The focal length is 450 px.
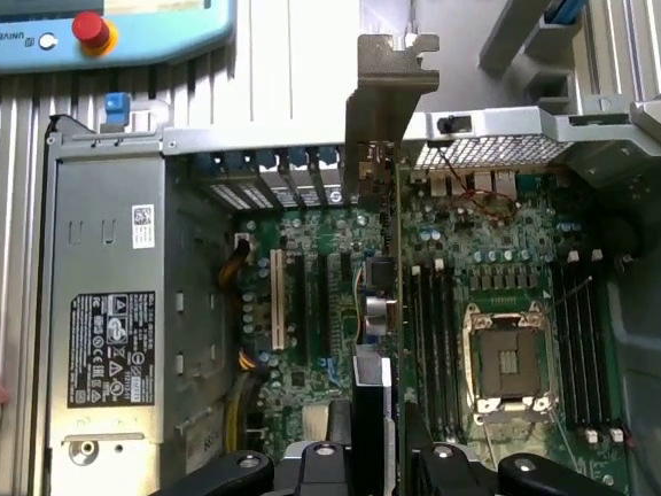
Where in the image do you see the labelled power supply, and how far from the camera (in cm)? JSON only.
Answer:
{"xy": [109, 343], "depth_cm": 25.9}

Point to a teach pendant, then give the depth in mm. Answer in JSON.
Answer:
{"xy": [86, 8], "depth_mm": 452}

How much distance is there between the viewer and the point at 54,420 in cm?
25.5

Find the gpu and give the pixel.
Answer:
[395, 226]

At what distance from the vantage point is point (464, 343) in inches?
15.40

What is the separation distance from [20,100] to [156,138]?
0.970 ft

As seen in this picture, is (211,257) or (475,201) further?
(475,201)

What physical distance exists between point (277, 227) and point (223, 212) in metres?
0.052

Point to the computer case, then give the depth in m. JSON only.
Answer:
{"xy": [488, 136], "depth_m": 0.262}

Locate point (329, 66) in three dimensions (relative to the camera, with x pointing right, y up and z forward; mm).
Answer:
(0, 182, 450)

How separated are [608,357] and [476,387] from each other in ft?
0.383

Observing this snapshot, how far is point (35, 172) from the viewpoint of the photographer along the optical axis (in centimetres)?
44.7

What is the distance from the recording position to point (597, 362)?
38.2cm

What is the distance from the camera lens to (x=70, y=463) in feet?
0.834

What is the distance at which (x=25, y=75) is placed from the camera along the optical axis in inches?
18.25

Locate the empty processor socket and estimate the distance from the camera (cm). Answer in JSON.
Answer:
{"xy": [504, 359], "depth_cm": 38.8}

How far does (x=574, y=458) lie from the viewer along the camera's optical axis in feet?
1.231

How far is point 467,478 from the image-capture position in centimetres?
9.3

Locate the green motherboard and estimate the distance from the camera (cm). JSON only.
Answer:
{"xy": [316, 308], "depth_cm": 40.4}

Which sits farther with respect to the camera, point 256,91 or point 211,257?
point 256,91

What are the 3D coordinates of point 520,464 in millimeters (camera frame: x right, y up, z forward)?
(42, -48, 99)

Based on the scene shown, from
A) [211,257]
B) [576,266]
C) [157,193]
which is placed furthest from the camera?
[576,266]

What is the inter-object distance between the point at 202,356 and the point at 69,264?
0.361 ft
